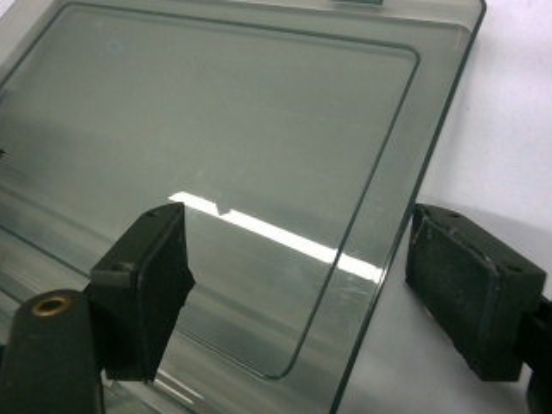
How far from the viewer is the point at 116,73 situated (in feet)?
0.53

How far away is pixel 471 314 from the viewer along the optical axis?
70 mm

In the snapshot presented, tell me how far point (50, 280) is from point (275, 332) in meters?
0.09

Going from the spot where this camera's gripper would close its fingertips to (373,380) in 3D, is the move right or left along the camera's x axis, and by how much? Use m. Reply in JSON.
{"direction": "right", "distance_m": 0.021}

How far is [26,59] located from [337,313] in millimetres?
192

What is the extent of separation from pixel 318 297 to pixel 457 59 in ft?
0.28

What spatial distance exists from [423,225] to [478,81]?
60mm

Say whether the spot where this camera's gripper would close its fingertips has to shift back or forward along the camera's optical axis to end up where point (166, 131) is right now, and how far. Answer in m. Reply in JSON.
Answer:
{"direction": "forward", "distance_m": 0.032}

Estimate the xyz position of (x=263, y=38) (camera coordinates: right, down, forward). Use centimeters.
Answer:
(-0.5, -6.5, 14.3)

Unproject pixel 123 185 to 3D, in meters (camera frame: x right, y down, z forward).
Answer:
(-0.059, -0.008, 0.144)

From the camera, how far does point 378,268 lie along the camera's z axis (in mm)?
111

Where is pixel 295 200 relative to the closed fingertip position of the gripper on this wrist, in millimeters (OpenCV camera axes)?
(0, -8, 8)

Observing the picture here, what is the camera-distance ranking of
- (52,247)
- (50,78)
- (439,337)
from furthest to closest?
(50,78)
(52,247)
(439,337)

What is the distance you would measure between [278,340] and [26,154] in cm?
14.0

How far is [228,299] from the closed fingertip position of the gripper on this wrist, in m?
0.03

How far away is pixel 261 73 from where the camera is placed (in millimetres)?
139

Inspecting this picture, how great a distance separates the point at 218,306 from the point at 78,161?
0.292ft

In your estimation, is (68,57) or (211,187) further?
(68,57)

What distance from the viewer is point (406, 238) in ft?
0.36

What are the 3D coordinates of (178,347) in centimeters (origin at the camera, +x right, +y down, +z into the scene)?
(-3.2, 4.6, 12.1)

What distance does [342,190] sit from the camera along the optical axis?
0.388 feet

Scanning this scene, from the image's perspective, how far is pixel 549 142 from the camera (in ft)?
0.34

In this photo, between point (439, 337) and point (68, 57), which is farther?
point (68, 57)

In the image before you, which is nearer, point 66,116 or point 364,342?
point 364,342

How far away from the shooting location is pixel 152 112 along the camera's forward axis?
0.15 m

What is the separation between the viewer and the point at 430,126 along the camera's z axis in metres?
0.12

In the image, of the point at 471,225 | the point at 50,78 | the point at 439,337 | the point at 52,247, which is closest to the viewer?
the point at 471,225
